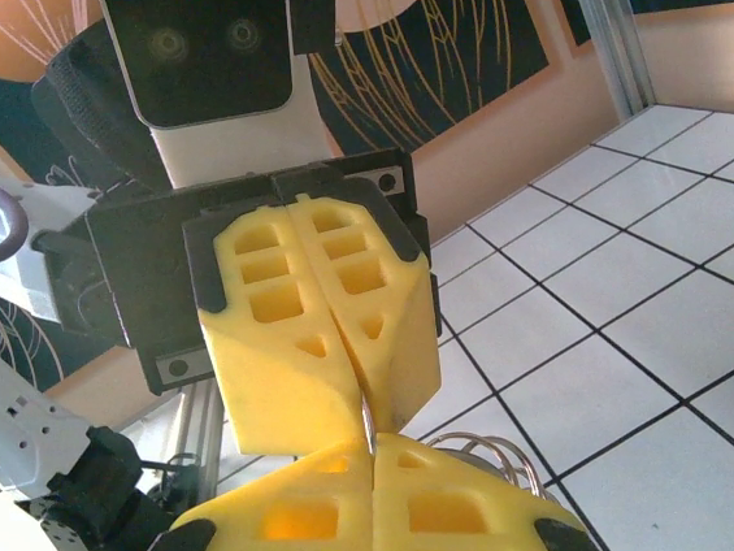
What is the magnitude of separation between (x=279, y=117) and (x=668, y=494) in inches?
12.27

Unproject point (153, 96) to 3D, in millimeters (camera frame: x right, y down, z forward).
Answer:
(-55, -46, 132)

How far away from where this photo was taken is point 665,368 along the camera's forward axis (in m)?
0.371

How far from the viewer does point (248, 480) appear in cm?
52.3

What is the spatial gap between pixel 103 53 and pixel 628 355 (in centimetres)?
39.4

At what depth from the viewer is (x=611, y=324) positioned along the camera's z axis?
432 millimetres

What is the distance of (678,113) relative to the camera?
63.7 centimetres

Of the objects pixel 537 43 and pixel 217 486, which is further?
pixel 537 43

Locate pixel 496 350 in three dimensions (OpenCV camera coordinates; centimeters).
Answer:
(12.2, 7.0, 48.1)

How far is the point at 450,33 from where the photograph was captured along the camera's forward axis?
668mm

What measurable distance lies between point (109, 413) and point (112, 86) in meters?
0.717

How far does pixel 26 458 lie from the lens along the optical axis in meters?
0.391

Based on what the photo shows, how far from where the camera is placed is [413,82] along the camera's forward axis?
68.2cm

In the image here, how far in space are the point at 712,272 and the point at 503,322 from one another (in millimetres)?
179

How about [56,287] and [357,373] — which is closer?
[357,373]

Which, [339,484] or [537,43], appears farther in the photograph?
[537,43]

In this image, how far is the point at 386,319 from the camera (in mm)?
101
